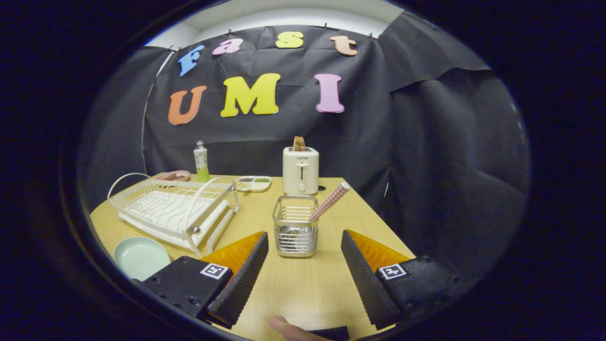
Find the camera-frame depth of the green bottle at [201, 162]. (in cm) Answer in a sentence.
The green bottle at [201, 162] appears at a camera distance of 53.7 centimeters.
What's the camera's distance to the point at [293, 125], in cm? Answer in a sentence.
The point at [293, 125] has a depth from the camera of 78.7 centimeters.
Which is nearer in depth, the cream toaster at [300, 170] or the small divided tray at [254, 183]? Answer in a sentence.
In the depth comparison of the cream toaster at [300, 170] and the small divided tray at [254, 183], the closer one is the cream toaster.
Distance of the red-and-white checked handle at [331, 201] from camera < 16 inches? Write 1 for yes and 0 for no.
1
